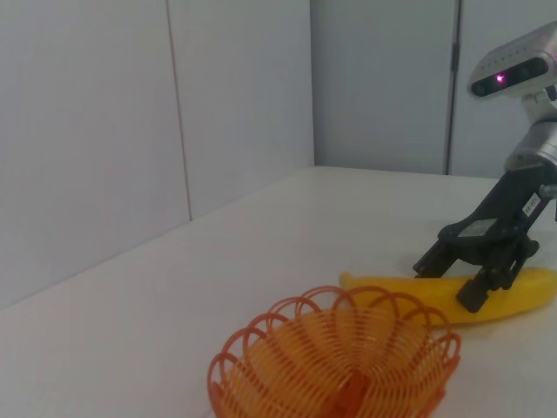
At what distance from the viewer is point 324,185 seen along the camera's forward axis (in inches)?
33.80

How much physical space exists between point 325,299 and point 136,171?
0.276 metres

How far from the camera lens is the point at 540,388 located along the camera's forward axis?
1.135 feet

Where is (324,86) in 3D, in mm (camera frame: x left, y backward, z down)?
(-93, -959, -225)

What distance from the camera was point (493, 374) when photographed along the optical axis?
0.364 meters

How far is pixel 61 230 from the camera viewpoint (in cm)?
53.9

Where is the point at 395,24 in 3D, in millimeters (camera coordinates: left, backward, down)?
(-198, -863, -301)

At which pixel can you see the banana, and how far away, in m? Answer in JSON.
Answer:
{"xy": [522, 293], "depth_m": 0.436}

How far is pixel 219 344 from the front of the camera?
1.373 feet

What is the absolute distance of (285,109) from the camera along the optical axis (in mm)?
884

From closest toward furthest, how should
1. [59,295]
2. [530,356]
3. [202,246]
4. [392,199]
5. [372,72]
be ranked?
1. [530,356]
2. [59,295]
3. [202,246]
4. [392,199]
5. [372,72]

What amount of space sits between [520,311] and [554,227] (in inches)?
8.92

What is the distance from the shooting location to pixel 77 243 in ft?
1.837

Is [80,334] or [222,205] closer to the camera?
[80,334]

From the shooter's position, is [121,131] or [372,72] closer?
[121,131]

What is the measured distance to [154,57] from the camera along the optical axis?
0.613m

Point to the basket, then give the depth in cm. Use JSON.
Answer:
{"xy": [340, 357], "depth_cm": 36.2}

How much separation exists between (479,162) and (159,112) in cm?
52.2

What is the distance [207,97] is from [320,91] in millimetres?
320
